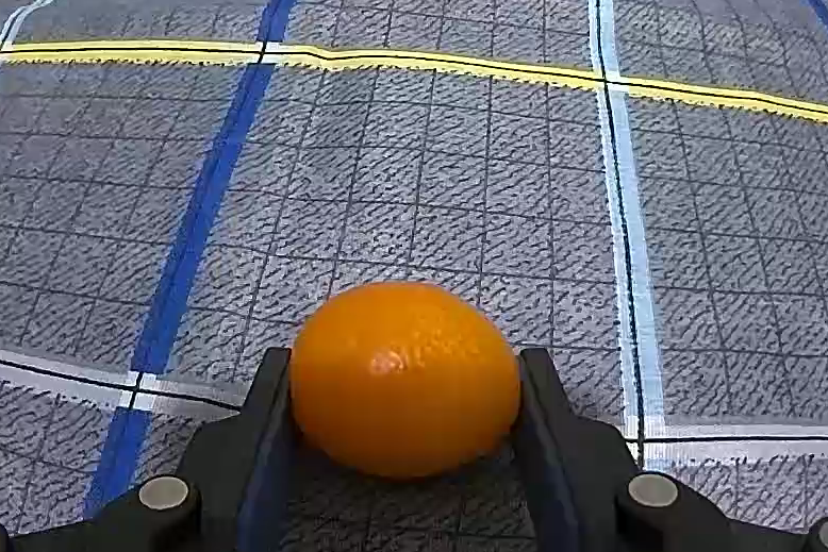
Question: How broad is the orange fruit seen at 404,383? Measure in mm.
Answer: About 37 millimeters

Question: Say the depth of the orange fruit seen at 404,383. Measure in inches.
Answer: About 3.8 inches

